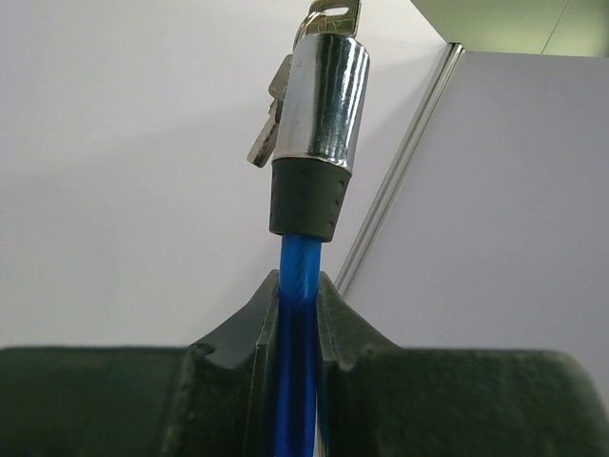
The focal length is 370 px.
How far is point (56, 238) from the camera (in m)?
0.46
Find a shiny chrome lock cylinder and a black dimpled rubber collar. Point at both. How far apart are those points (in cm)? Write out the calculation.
Shiny chrome lock cylinder: at (323, 95), depth ≈ 10.5 cm
Black dimpled rubber collar: at (306, 195), depth ≈ 10.5 cm
Difference in the image plane ≈ 2.9 cm
Depth difference = 10.5 - 10.5 = 0.0 cm
Straight-line distance = √(difference in the image plane² + depth difference²) = √(2.9² + 0.0²) = 2.9 cm
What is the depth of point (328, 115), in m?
0.10
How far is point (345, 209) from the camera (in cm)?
80.0
